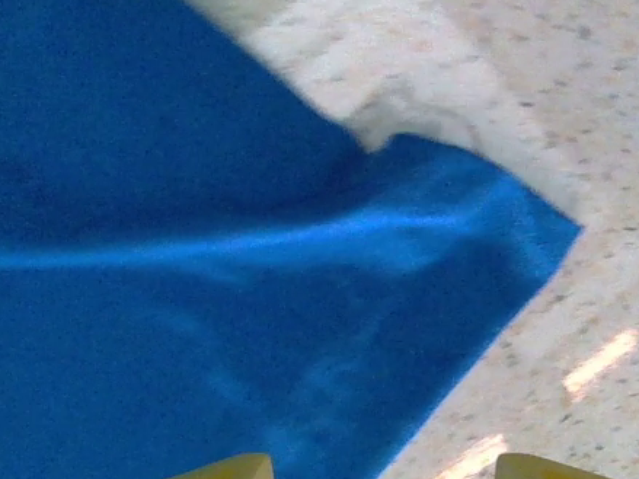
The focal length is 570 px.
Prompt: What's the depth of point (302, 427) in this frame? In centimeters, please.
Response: 21

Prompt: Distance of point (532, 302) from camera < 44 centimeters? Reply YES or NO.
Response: YES

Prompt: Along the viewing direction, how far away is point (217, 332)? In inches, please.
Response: 8

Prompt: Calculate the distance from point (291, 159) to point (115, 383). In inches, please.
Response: 4

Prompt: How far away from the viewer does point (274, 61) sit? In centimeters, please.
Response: 19

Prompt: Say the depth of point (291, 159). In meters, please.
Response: 0.20

